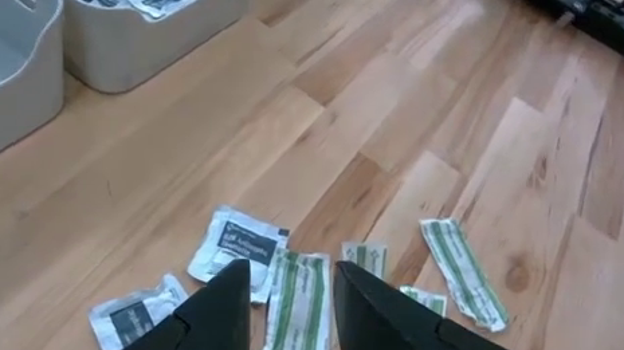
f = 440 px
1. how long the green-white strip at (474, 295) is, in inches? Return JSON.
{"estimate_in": 3.5}
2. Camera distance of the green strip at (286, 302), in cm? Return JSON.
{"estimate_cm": 26.9}
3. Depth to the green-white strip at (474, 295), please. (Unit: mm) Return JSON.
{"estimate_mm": 307}
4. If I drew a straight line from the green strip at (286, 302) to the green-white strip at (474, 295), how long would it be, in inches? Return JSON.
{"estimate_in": 5.6}
